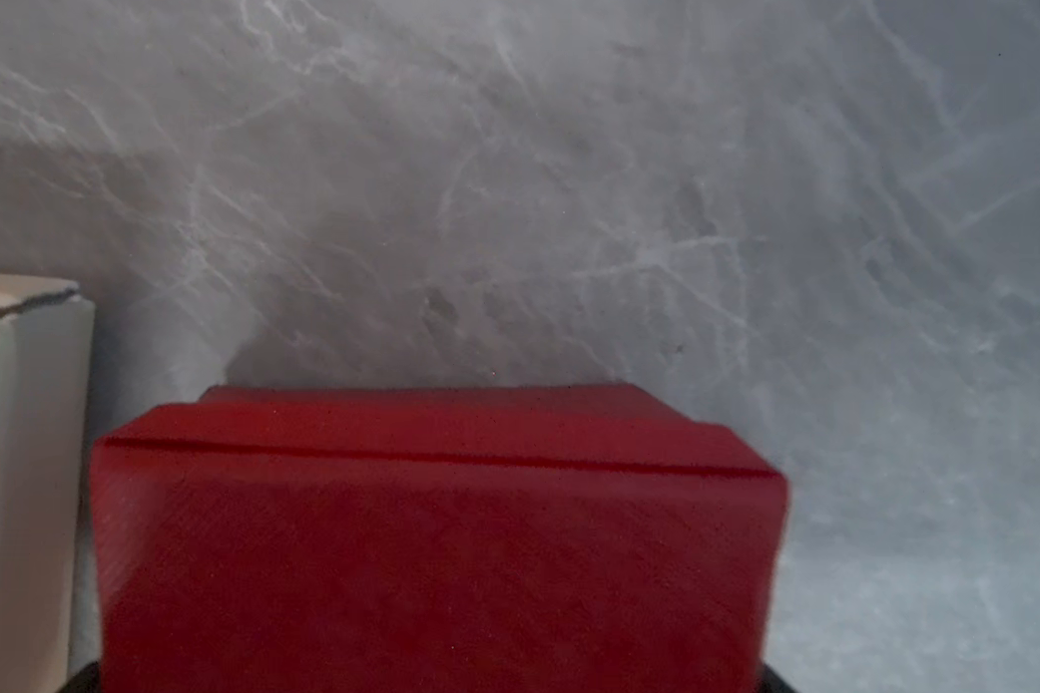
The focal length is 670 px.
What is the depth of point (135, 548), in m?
0.08
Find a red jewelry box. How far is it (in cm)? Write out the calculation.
Pixel: (434, 601)
Edges: (102, 657), (758, 657)
Size in pixels = 758 − 102 = 656 px
Physical size ≈ 8.2 cm
Depth = focal length × physical size ÷ size in pixels = 670 × 8.2 ÷ 656 = 8.4 cm
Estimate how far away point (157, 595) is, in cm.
8.4
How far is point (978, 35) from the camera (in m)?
0.12
